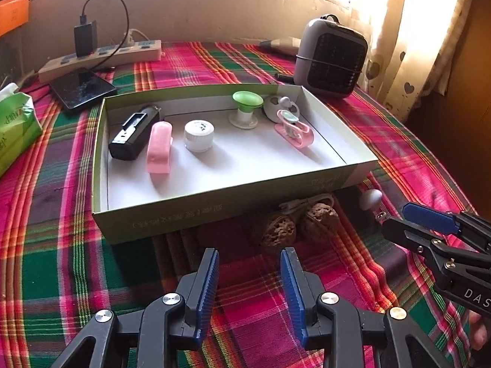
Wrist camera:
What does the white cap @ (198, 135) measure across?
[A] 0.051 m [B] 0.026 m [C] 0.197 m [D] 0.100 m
[B] 0.026 m

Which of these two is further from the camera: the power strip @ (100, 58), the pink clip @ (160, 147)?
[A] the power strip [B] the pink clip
[A] the power strip

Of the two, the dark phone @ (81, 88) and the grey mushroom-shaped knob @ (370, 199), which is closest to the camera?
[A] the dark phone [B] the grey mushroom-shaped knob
[B] the grey mushroom-shaped knob

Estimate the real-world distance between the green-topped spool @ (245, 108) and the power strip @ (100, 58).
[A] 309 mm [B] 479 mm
[A] 309 mm

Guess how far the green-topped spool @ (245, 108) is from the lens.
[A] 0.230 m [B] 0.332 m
[A] 0.230 m

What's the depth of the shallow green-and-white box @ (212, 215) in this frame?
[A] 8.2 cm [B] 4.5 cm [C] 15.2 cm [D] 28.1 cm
[C] 15.2 cm

